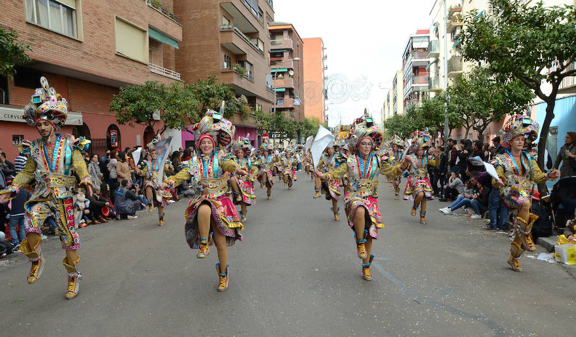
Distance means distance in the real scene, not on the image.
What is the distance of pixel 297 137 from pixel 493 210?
58.0 meters

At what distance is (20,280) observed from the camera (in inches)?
216

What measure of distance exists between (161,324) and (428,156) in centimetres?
804

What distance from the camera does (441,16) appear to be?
40.6 m

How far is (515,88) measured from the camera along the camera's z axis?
45.8 feet

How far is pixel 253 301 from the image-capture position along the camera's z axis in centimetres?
443

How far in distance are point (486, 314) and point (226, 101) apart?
20296 mm

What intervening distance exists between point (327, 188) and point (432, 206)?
4233mm

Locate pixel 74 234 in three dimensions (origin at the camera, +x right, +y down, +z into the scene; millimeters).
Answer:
(-2584, 798, 4809)

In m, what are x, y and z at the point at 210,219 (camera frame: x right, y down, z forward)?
(-0.93, 0.61, 4.77)

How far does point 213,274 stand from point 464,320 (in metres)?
3.19

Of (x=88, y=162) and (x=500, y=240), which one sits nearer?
(x=500, y=240)

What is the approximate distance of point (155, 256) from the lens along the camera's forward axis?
6.52 meters

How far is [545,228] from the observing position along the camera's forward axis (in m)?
7.00

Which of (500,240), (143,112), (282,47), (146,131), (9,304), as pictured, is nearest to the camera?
(9,304)

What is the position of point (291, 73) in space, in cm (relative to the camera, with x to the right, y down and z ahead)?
(54, -1443, 6050)

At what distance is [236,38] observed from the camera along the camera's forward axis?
1222 inches

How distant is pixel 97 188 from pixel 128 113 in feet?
21.2

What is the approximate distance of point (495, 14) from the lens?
9.24 m

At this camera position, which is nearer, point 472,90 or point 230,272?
point 230,272

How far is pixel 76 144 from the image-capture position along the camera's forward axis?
5082 millimetres

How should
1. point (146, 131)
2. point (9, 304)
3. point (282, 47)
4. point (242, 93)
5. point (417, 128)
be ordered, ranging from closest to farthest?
point (9, 304)
point (146, 131)
point (417, 128)
point (242, 93)
point (282, 47)

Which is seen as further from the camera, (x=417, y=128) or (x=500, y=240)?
(x=417, y=128)
